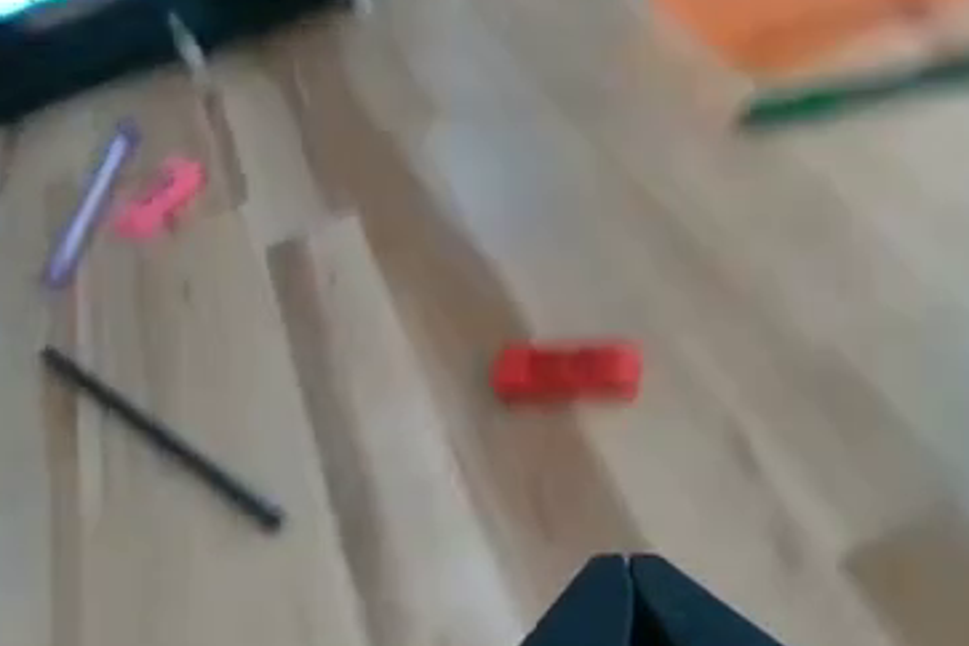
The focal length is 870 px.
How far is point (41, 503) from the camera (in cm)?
31.1
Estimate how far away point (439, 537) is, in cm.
26.9
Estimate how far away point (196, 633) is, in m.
0.265
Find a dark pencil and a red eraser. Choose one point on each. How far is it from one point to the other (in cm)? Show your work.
Dark pencil: pixel (65, 369), depth ≈ 35.1 cm
Red eraser: pixel (545, 372), depth ≈ 29.8 cm
Gap in the image plane ≈ 19.7 cm
Depth gap = 35.1 − 29.8 = 5.3 cm
Total distance = √(gap in the image plane² + depth gap²) = √(19.7² + 5.3²) = 20.4 cm
